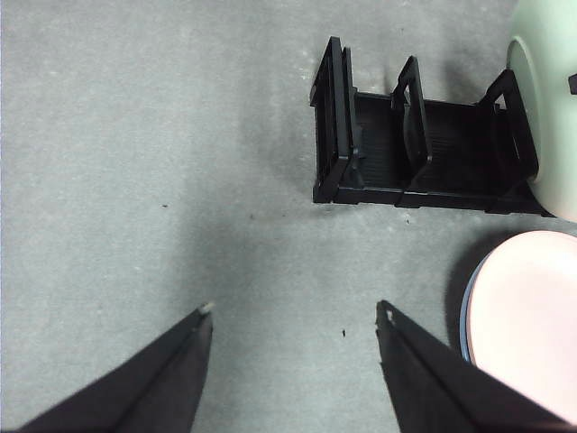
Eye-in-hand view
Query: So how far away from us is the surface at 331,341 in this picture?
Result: Maybe 32.7 cm.
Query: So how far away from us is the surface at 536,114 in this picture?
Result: Maybe 31.3 cm.
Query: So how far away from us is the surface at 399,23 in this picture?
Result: Maybe 48.3 cm.
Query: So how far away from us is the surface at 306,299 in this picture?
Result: Maybe 33.6 cm.
